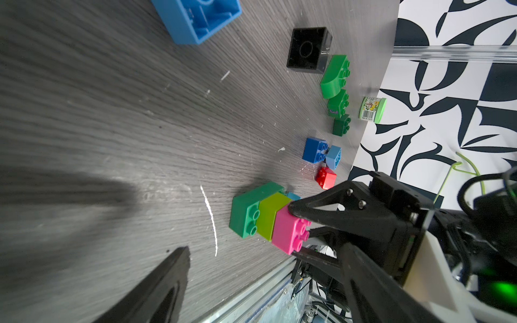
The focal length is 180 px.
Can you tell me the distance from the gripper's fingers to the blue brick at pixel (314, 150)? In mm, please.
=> 189
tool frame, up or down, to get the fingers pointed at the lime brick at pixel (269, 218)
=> down
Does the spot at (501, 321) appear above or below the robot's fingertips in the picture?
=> below
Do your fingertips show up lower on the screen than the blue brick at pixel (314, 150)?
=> yes
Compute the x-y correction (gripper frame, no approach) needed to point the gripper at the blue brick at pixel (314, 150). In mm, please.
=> right 74, down 22
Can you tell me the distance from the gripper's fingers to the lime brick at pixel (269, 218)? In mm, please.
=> 68
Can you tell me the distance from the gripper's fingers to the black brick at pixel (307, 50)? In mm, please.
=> 158
